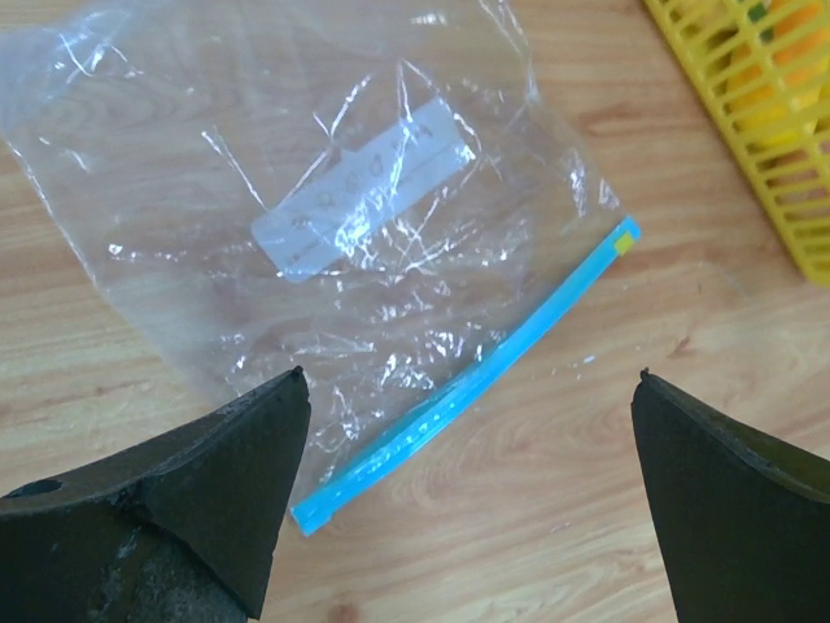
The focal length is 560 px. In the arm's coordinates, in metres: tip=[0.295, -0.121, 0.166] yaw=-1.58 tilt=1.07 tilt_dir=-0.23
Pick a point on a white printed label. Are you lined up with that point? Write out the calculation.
White printed label: pixel (318, 226)
Where the gripper would land if lowered straight down: (361, 386)
Gap right in the picture ~ -0.026 m
Gap up in the picture ~ 0.083 m
Picture right, in the arm's axes = (cos(yaw), sin(yaw)) = (cos(-1.58), sin(-1.58)) = (-0.009, -1.000)
Picture up, in the arm's axes = (-sin(yaw), cos(yaw)) = (1.000, -0.009)
Move = gap right * picture right + gap up * picture up = -0.026 * (-0.009, -1.000) + 0.083 * (1.000, -0.009) = (0.083, 0.025) m
Goal = tip + move = (0.295, -0.121) + (0.083, 0.025) = (0.378, -0.096) m
Distance to move = sqrt(0.083**2 + 0.025**2) = 0.087 m
Lined up (within 0.02 m)? 0.087 >= 0.02, so no
